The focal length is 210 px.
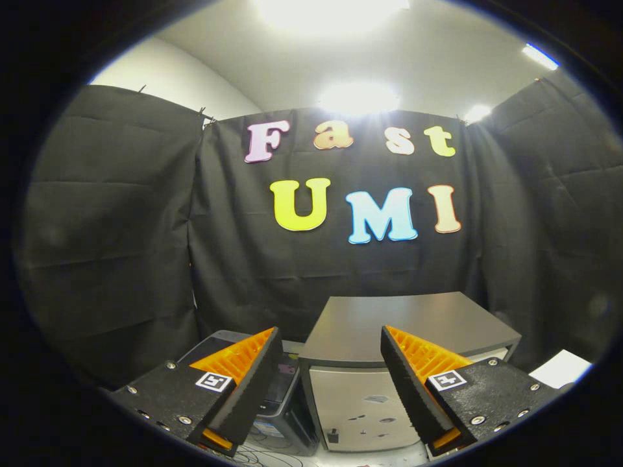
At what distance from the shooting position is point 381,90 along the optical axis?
6.337ft

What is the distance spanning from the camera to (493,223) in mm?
768

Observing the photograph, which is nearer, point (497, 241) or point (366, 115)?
point (497, 241)

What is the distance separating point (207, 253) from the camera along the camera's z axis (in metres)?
1.05

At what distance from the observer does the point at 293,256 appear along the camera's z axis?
1101 mm

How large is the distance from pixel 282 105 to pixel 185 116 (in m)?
1.81

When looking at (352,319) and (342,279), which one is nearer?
(352,319)

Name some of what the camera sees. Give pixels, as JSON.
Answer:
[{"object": "pale ceiling", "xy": [447, 58]}, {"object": "white sheet", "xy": [560, 368]}]

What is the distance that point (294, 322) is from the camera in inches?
40.57

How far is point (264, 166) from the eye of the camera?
1.18m

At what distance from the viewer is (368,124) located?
1.12 m

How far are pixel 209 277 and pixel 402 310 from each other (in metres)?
0.98

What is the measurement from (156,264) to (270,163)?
0.89 m

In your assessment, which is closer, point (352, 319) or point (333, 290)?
point (352, 319)

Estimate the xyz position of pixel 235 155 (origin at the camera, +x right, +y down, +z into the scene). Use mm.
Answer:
(-482, -547, 1179)

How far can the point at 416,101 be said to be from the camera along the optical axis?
1.98 m

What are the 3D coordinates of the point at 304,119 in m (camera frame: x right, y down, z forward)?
(-0.071, -0.847, 1.197)

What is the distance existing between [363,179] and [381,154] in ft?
0.70
